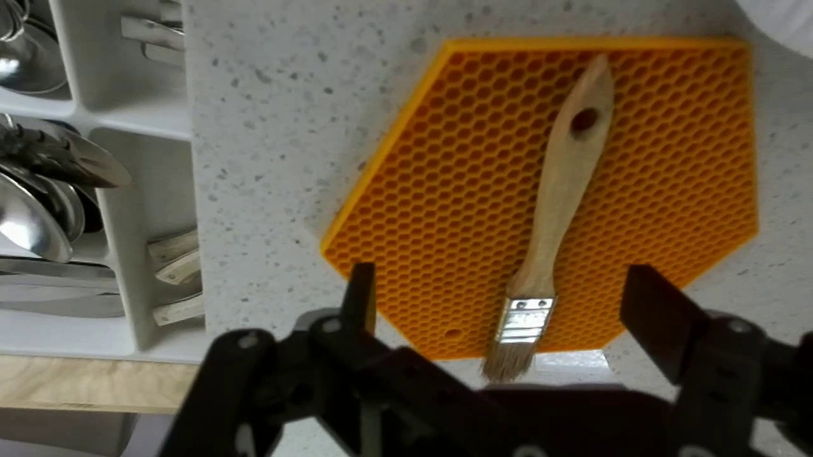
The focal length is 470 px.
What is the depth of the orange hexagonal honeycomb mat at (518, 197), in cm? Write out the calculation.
True size ~ 16.7 cm
Endpoints: (345, 202), (755, 191)
Size in the image = sqrt((755 - 345)**2 + (202 - 191)**2) = 410 px
Depth = focal length * true size / size in the image = 470 * 16.7 / 410 = 19.1 cm
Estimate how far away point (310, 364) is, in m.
0.112
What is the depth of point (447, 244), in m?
0.194
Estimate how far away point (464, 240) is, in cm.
19.6
